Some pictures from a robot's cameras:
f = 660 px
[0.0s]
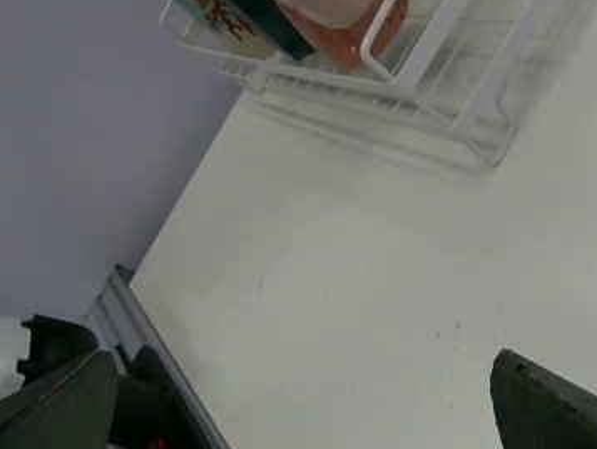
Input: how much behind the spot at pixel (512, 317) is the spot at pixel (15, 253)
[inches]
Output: ~16.3 inches
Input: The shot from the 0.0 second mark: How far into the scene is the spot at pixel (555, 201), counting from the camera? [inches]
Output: ~15.6 inches
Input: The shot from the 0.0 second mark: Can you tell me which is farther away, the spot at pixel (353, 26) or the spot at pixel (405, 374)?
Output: the spot at pixel (353, 26)
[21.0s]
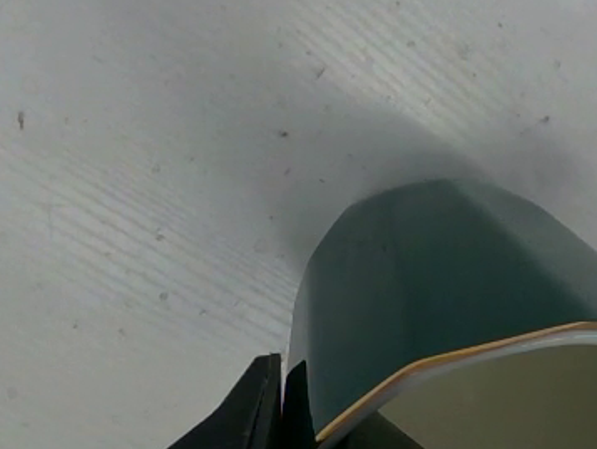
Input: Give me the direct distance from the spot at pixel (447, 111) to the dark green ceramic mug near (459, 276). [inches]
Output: ~3.8 inches
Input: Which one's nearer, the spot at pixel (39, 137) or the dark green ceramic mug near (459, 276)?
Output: the dark green ceramic mug near (459, 276)
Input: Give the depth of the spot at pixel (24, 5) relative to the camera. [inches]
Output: ~6.9 inches
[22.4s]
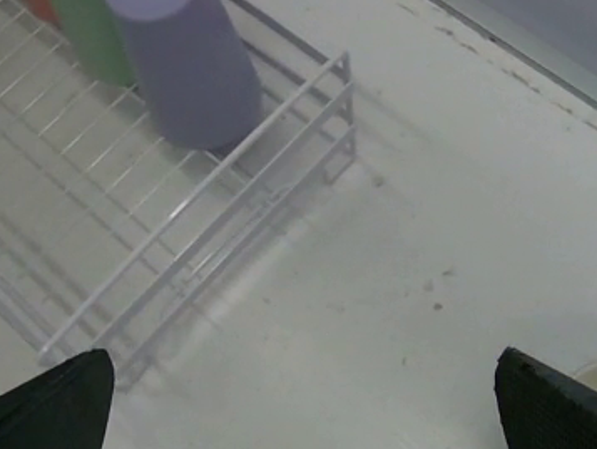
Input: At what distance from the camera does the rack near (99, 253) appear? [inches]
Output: ~20.3 inches
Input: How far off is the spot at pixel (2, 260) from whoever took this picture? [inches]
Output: ~20.5 inches
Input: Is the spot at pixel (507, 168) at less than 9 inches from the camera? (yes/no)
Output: no
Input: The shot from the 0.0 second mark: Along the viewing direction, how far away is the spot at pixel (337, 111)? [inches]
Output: ~24.7 inches
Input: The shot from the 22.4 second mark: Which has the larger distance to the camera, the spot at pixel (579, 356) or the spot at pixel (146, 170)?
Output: the spot at pixel (146, 170)
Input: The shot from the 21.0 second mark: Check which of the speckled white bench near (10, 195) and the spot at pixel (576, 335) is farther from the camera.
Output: the speckled white bench near (10, 195)
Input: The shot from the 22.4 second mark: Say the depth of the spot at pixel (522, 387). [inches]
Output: ~5.0 inches
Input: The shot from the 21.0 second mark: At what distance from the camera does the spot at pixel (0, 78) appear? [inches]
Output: ~7.1 inches
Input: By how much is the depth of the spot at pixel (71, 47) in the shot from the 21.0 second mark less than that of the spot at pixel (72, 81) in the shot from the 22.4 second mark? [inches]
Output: 15.8 inches
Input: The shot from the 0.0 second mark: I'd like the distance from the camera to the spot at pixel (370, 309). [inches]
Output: ~18.7 inches
